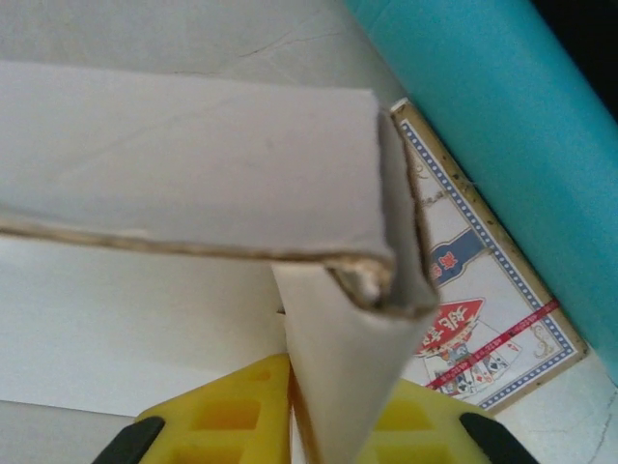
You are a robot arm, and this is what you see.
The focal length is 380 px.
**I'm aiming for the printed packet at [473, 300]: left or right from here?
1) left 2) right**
2

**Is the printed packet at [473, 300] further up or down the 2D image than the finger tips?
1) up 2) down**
1

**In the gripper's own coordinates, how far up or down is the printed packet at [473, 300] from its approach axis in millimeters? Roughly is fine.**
10 mm up.

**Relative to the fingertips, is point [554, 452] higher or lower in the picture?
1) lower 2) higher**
1

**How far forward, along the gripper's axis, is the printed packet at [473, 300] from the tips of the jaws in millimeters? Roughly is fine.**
18 mm.

